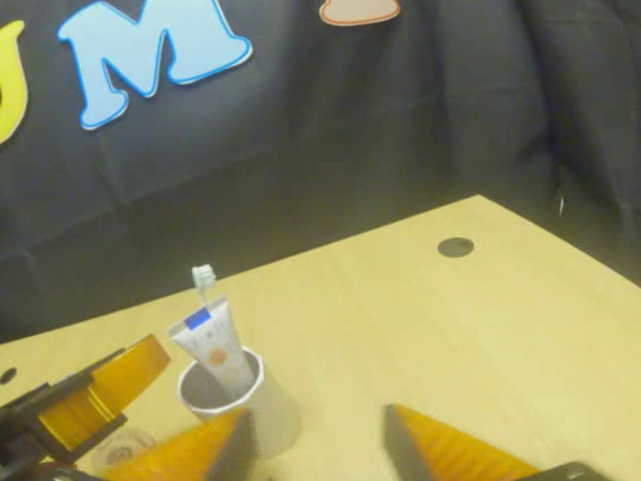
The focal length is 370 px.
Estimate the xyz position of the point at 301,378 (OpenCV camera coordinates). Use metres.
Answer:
(-0.020, 0.163, 0.352)

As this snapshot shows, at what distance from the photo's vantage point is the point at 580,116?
0.51 metres

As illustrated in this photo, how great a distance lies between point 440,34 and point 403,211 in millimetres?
413

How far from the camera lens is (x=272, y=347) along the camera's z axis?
411mm

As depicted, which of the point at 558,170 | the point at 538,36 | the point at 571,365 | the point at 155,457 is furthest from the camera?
the point at 558,170

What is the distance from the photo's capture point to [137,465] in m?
0.08

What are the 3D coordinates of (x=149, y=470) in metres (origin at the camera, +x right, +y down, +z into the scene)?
(-0.053, 0.079, 0.080)

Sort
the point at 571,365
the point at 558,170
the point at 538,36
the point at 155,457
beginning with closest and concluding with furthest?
the point at 155,457
the point at 571,365
the point at 538,36
the point at 558,170

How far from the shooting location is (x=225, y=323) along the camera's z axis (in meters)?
0.23

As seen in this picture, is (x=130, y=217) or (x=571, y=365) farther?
(x=130, y=217)

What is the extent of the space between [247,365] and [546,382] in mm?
259

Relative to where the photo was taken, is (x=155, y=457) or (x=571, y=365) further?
(x=571, y=365)

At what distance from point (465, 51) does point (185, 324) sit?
0.70 m

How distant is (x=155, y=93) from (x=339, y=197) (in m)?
0.41

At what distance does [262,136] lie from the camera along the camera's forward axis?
23.56 inches

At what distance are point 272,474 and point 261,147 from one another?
55.0 cm

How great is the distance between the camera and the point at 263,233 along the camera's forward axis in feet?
2.18

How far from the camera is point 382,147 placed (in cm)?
63.9

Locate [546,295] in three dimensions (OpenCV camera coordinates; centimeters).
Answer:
(26.3, 6.9, 35.7)

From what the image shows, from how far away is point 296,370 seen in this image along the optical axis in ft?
1.20

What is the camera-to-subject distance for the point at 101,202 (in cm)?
60.1

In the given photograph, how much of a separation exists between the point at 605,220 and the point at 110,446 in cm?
90.2
